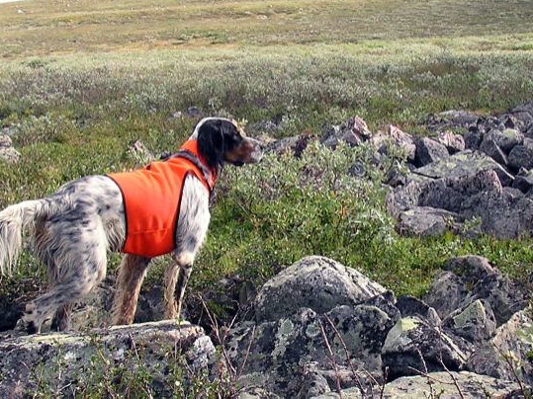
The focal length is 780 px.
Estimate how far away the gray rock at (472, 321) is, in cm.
460.5
